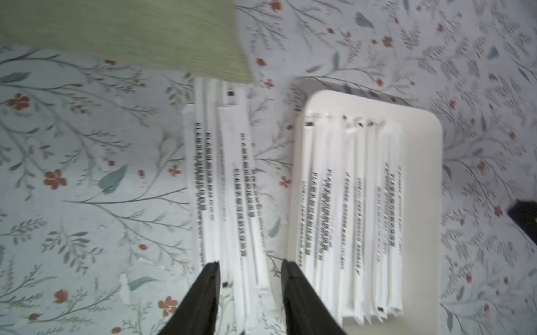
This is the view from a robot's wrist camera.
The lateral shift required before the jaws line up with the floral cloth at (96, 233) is 6 inches left.
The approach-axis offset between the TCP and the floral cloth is 3 inches.
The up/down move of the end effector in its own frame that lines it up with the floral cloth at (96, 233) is 2 inches down.
